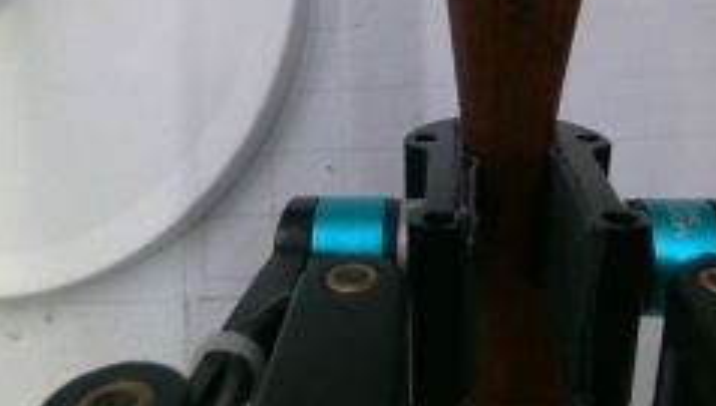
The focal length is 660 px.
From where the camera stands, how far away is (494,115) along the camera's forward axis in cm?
8.7

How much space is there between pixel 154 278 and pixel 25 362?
0.05 m

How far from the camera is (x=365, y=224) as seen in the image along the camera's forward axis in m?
0.08

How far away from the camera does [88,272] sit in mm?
216

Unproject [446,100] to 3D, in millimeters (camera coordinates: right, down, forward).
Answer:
(28, -32, 201)

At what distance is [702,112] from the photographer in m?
0.18

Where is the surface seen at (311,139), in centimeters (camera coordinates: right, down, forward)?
(-1.4, -2.0, 21.1)

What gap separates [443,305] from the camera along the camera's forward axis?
78mm

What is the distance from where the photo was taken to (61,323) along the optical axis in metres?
0.23

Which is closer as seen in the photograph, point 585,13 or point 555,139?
point 555,139

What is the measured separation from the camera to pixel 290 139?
212 millimetres

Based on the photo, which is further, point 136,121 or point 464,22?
point 136,121

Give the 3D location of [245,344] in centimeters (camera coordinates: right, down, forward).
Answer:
(-1.1, 1.4, 7.0)

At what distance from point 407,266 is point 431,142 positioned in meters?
0.02

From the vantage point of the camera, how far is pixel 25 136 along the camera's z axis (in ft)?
0.72

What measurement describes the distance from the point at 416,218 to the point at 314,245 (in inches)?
0.55

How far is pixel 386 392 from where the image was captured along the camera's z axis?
5.6 cm

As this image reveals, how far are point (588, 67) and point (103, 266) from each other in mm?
162

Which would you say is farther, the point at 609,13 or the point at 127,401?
the point at 609,13

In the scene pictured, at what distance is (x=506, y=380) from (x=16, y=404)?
18.8 cm

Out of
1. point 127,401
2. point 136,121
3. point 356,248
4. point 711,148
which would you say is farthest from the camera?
point 136,121

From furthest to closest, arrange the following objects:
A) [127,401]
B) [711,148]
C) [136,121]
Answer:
[136,121]
[711,148]
[127,401]

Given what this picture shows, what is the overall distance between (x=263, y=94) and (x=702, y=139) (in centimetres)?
13.5
